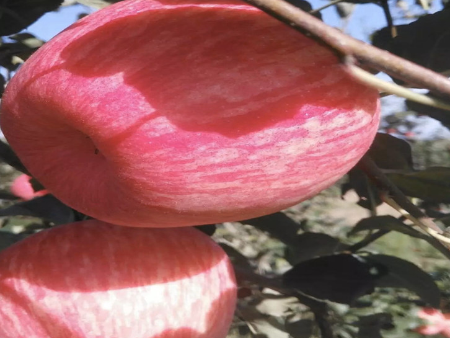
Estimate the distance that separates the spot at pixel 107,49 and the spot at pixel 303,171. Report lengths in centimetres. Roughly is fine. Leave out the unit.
5
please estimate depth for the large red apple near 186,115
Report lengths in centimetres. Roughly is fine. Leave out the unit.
20
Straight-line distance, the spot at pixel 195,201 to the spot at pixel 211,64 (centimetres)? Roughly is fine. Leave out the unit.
3
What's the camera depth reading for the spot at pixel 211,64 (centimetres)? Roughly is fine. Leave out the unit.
20
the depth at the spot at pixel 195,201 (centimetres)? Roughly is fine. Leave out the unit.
20
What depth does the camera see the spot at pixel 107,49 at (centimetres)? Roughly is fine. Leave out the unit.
20
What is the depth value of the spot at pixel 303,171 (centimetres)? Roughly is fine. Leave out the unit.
20
